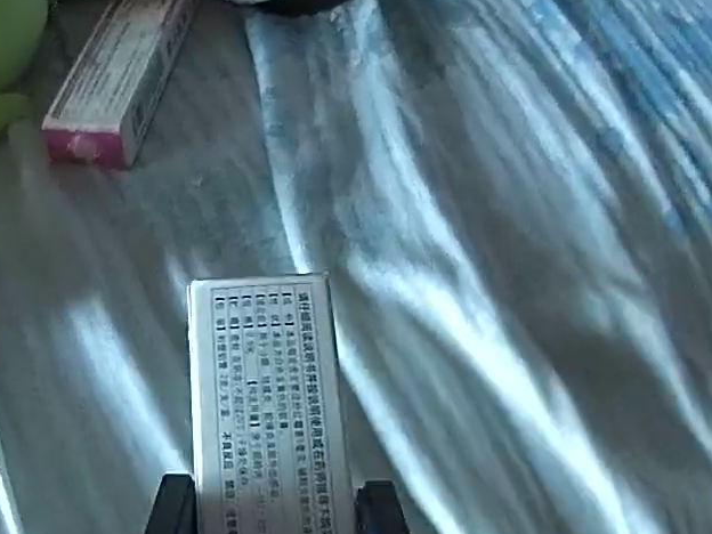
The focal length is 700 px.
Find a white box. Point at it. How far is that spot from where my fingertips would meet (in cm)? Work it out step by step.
Where the fingertips would meet: at (279, 499), depth ≈ 13.1 cm
White box: at (278, 523), depth ≈ 10.8 cm
Forward = object depth − fingertip depth = 10.8 − 13.1 = -2.3 cm
Right of the fingertips ≈ 0.0 cm
Down from the fingertips ≈ -0.2 cm
Straight-line distance = √(forward² + right² + down²) = √((-2.3)² + 0.0² + (-0.2)²) = 2.3 cm
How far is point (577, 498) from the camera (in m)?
0.163
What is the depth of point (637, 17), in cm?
27.7
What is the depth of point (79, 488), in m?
0.170
